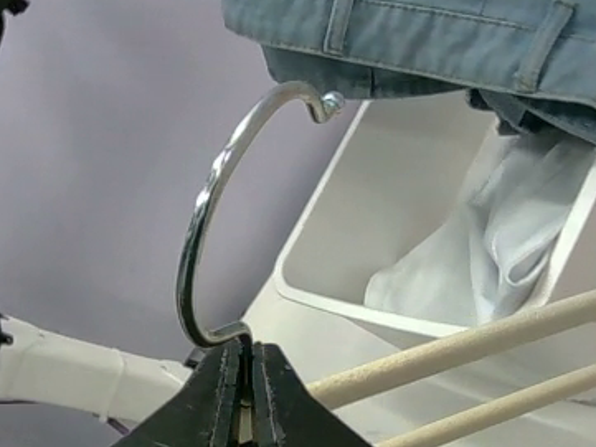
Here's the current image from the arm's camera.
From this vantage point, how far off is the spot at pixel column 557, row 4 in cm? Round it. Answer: 40
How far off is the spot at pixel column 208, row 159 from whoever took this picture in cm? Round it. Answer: 89
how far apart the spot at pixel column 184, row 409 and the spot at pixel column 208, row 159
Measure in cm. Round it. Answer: 81
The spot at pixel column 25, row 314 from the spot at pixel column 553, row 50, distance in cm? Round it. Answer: 68
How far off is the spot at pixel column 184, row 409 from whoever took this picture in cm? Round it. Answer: 10
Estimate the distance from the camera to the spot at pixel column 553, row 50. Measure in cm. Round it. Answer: 40
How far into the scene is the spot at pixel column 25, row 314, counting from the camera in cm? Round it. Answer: 80
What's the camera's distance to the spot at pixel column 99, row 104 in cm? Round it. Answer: 80
